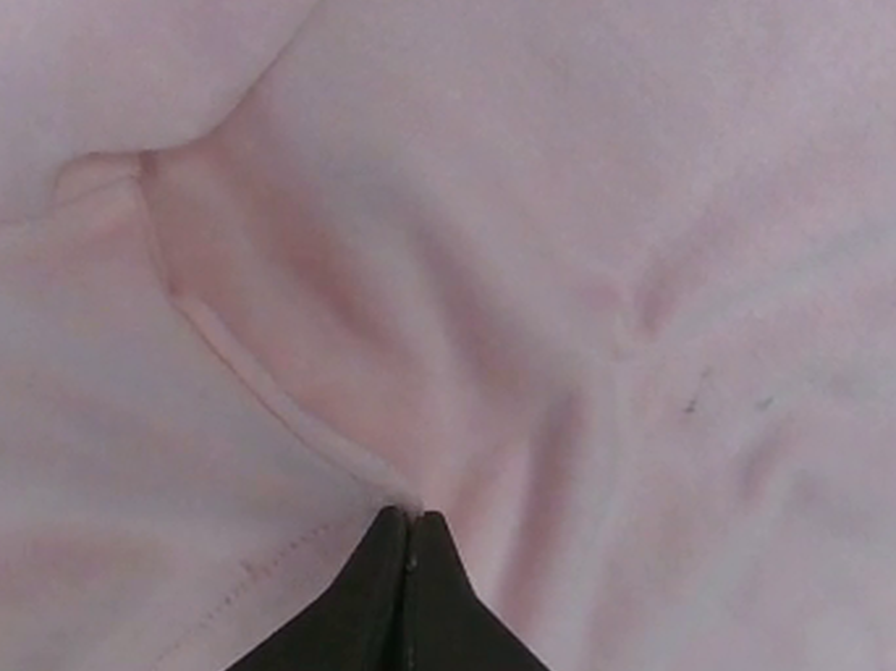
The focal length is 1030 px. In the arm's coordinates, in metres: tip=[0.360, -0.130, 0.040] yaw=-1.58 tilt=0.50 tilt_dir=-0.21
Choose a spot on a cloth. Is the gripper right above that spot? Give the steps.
Cloth: pixel (721, 182)
Where the gripper would land: (402, 447)
Gap right in the picture ~ 0.051 m
Gap up in the picture ~ 0.043 m
Picture right, in the arm's axes = (cos(yaw), sin(yaw)) = (cos(-1.58), sin(-1.58)) = (-0.009, -1.000)
Picture up, in the arm's axes = (-sin(yaw), cos(yaw)) = (1.000, -0.009)
Move = gap right * picture right + gap up * picture up = 0.051 * (-0.009, -1.000) + 0.043 * (1.000, -0.009) = (0.043, -0.051) m
Goal = tip + move = (0.360, -0.130) + (0.043, -0.051) = (0.403, -0.181) m
Distance to move = sqrt(0.043**2 + (-0.051)**2) = 0.067 m
Lined up (within 0.02 m)? 0.067 >= 0.02, so no
